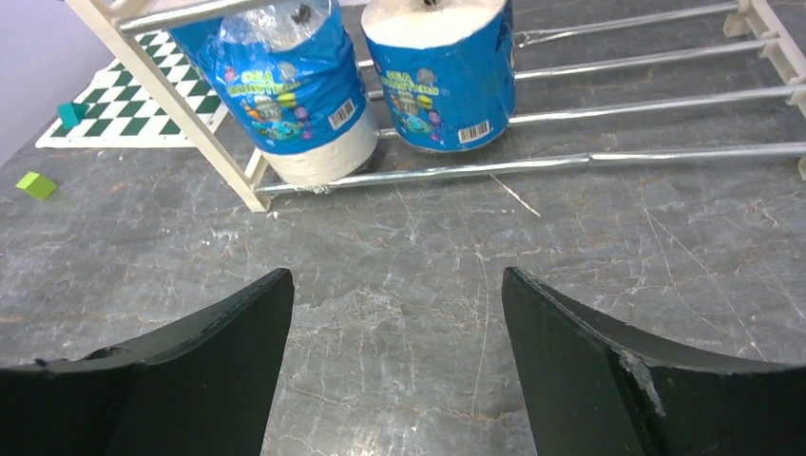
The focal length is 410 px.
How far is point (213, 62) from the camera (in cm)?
28.1
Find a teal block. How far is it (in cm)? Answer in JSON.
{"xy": [71, 111], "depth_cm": 60.4}
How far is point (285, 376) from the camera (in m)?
0.300
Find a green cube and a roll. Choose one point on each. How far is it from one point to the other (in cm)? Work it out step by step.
Green cube: pixel (37, 185), depth ≈ 50.8 cm
Roll: pixel (437, 40), depth ≈ 26.0 cm
Offset across the image ≈ 48.2 cm
Depth offset = 50.8 − 26.0 = 24.8 cm
Distance = √(offset across the image² + depth offset²) = √(48.2² + 24.8²) = 54.2 cm
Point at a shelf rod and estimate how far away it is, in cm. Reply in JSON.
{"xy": [787, 149], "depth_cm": 26.9}
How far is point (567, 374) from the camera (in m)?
0.092
